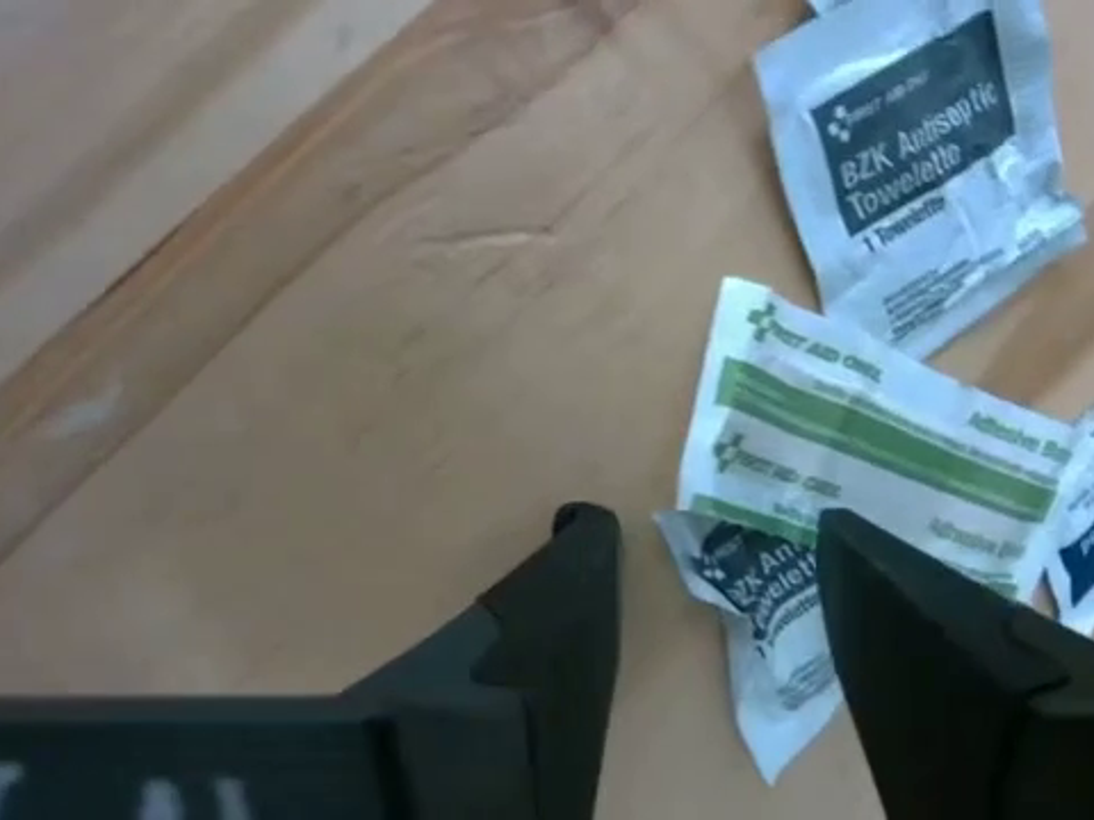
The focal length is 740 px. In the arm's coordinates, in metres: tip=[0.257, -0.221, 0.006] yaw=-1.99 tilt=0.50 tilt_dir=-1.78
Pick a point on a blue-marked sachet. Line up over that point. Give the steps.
Blue-marked sachet: at (755, 597)
Going straight down, the gripper lands at: (723, 543)
Error right in the picture ~ 0.006 m
Error up in the picture ~ -0.011 m
Picture right, in the arm's axes = (cos(yaw), sin(yaw)) = (cos(-1.99), sin(-1.99)) = (-0.407, -0.913)
Picture up, in the arm's axes = (-sin(yaw), cos(yaw)) = (0.913, -0.407)
Move = error right * picture right + error up * picture up = 0.006 * (-0.407, -0.913) + (-0.011) * (0.913, -0.407) = (-0.012, -0.001) m
Target = tip + move = (0.257, -0.221) + (-0.012, -0.001) = (0.245, -0.222) m
Length of the move = sqrt((-0.012)**2 + (-0.001)**2) = 0.012 m
Already lined up (within 0.02 m)? 0.012 < 0.02, so yes
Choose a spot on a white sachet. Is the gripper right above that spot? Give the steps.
White sachet: at (924, 142)
Going straight down, the gripper lands at: (723, 543)
Error right in the picture ~ 0.031 m
Error up in the picture ~ 0.058 m
Picture right, in the arm's axes = (cos(yaw), sin(yaw)) = (cos(-1.99), sin(-1.99)) = (-0.407, -0.913)
Picture up, in the arm's axes = (-sin(yaw), cos(yaw)) = (0.913, -0.407)
Move = error right * picture right + error up * picture up = 0.031 * (-0.407, -0.913) + 0.058 * (0.913, -0.407) = (0.040, -0.052) m
Target = tip + move = (0.257, -0.221) + (0.040, -0.052) = (0.297, -0.273) m
Length of the move = sqrt(0.040**2 + (-0.052)**2) = 0.066 m
Lined up (within 0.02 m)? 0.066 >= 0.02, so no
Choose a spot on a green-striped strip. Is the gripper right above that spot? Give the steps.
Green-striped strip: at (880, 440)
Going straight down, the gripper lands at: (723, 543)
Error right in the picture ~ 0.028 m
Error up in the picture ~ 0.013 m
Picture right, in the arm's axes = (cos(yaw), sin(yaw)) = (cos(-1.99), sin(-1.99)) = (-0.407, -0.913)
Picture up, in the arm's axes = (-sin(yaw), cos(yaw)) = (0.913, -0.407)
Move = error right * picture right + error up * picture up = 0.028 * (-0.407, -0.913) + 0.013 * (0.913, -0.407) = (0.000, -0.031) m
Target = tip + move = (0.257, -0.221) + (0.000, -0.031) = (0.257, -0.252) m
Length of the move = sqrt(0.000**2 + (-0.031)**2) = 0.031 m
Lined up (within 0.02 m)? 0.031 >= 0.02, so no
